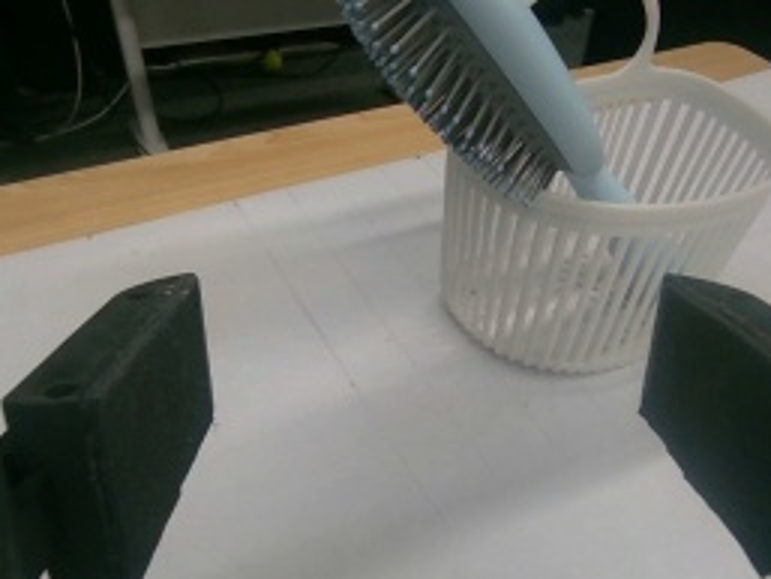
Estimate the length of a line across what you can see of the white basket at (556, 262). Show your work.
True span ≈ 15.8 cm
Edge pixels: (474, 336), (704, 79)
Span in pixels = √((704 - 474)² + (336 - 79)²) = 345 px
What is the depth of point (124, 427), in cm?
7.8
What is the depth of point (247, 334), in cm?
29.9
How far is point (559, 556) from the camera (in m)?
0.235
